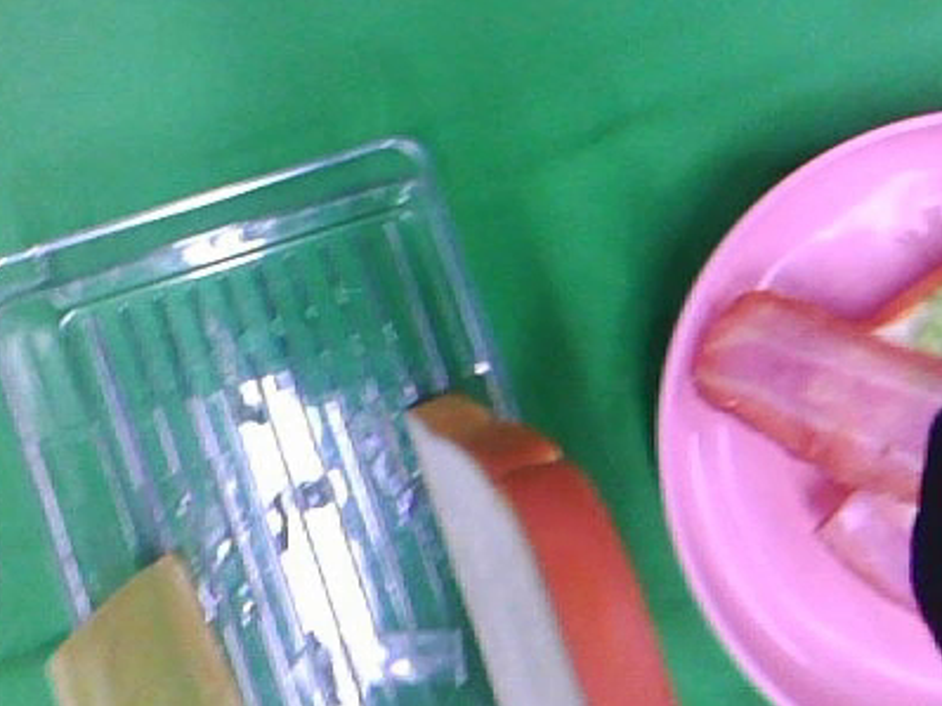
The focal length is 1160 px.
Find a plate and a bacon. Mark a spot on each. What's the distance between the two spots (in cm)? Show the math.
Plate: at (872, 213), depth ≈ 37.4 cm
Bacon: at (851, 402), depth ≈ 34.9 cm
Difference across the image ≈ 5.8 cm
Depth difference = 37.4 − 34.9 = 2.5 cm
Total distance = √(difference across the image² + depth difference²) = √(5.8² + 2.5²) = 6.3 cm
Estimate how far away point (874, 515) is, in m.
0.350
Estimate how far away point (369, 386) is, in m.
0.372
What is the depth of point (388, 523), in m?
0.369
